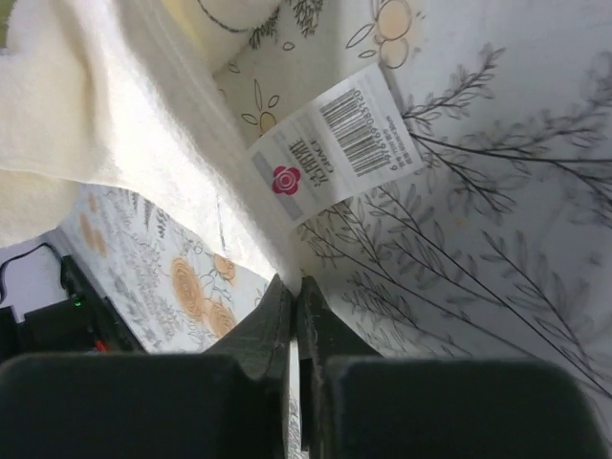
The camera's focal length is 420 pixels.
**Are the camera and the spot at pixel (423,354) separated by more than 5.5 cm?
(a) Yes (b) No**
(a) Yes

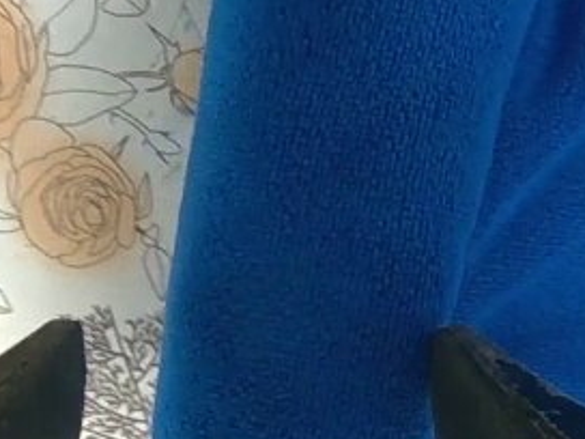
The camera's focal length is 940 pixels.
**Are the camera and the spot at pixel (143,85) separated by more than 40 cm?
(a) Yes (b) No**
(b) No

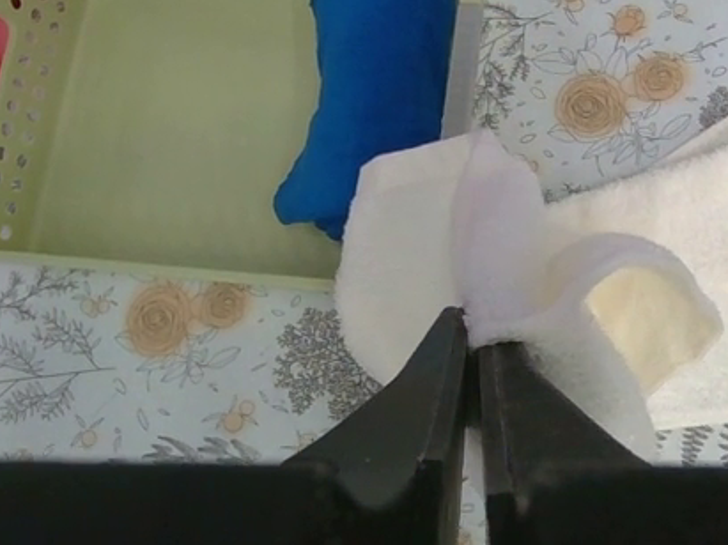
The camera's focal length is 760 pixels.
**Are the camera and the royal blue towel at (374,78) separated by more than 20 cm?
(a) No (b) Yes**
(b) Yes

